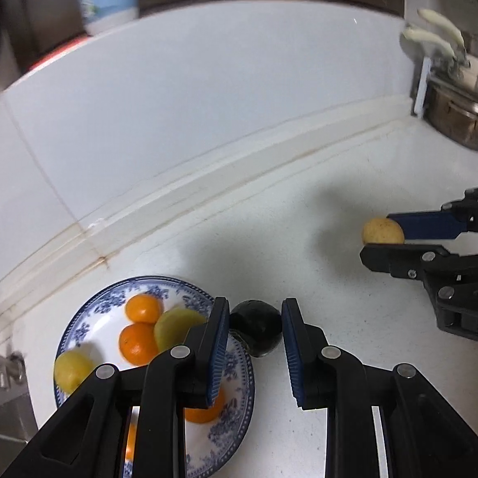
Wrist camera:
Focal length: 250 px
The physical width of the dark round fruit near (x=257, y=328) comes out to 3.1 cm.
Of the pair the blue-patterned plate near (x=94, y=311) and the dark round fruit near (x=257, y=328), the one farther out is the blue-patterned plate.
